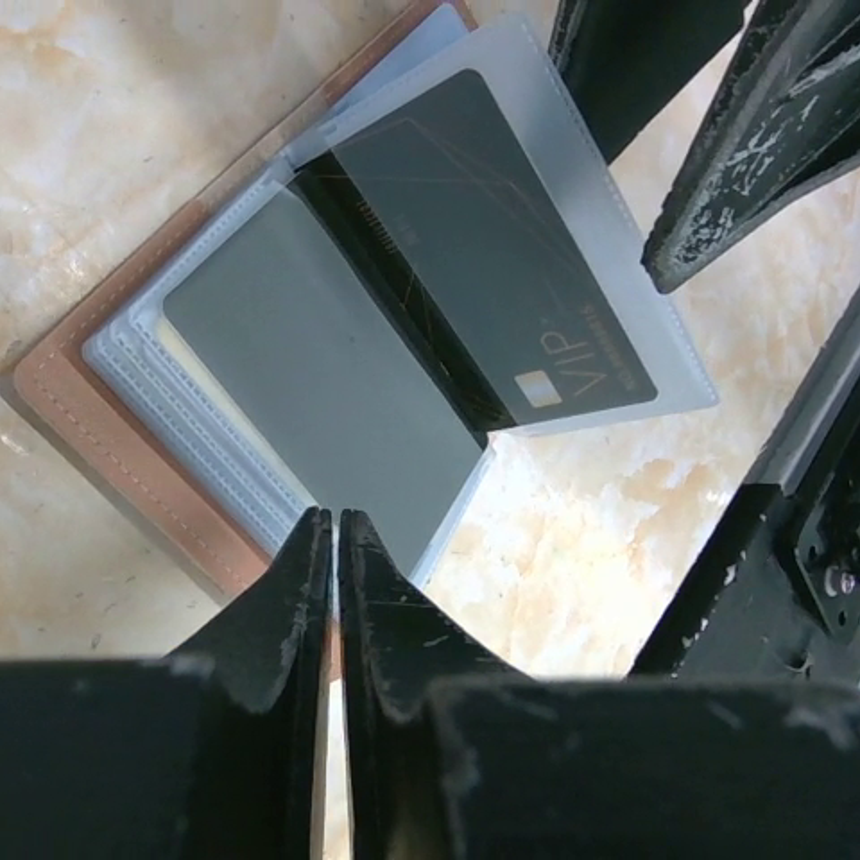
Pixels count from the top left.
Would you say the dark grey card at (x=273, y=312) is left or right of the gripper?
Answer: left
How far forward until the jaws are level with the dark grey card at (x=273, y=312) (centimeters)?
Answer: 4 cm
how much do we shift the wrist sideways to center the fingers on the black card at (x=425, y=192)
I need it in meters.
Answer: right: 0.02 m
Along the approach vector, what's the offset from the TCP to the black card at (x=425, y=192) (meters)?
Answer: 0.06 m
